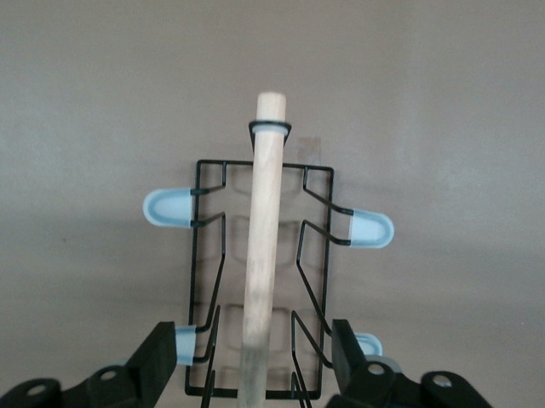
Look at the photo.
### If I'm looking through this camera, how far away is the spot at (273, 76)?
about 322 mm

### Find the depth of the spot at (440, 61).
about 328 mm

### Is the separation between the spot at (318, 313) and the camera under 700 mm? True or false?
true

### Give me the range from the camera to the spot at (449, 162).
about 330 mm

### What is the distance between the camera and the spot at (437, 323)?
about 331 mm

